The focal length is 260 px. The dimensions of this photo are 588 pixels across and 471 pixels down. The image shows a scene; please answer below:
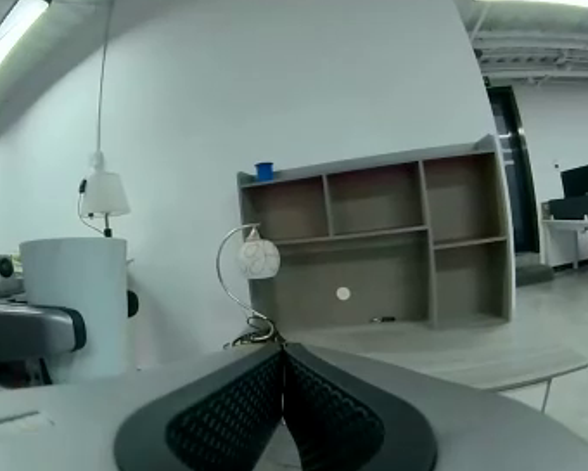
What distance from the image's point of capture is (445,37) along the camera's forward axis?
0.792 meters

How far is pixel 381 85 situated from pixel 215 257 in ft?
3.205

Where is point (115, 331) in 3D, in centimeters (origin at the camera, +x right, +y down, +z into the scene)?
(-12.8, 7.1, 16.1)

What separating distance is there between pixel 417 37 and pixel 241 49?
0.762 m

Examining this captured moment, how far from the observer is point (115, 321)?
0.162m

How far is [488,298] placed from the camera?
0.829 m

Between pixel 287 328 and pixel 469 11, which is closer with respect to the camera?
pixel 287 328

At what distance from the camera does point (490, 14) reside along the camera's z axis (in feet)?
5.144

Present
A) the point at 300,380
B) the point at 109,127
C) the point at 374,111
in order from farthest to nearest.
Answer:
the point at 109,127 > the point at 374,111 > the point at 300,380

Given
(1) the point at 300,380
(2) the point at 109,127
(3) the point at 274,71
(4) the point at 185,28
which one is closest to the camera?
(1) the point at 300,380

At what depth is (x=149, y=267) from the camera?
1222mm

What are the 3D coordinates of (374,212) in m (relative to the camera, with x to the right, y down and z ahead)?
(0.292, -0.083, 0.925)

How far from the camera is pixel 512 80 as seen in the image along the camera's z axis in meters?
2.608

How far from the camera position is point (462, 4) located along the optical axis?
1453 millimetres

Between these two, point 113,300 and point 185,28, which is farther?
point 185,28

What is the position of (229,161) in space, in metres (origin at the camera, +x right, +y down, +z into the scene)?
(-0.276, -0.312, 1.065)

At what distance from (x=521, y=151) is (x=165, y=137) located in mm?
4006

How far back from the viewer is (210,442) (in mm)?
62

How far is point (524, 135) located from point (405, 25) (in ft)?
10.652

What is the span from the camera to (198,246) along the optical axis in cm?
113.3

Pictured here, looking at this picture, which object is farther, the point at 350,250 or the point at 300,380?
the point at 350,250

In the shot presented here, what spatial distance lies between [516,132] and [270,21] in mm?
3534

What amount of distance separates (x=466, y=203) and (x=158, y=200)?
4.344 ft
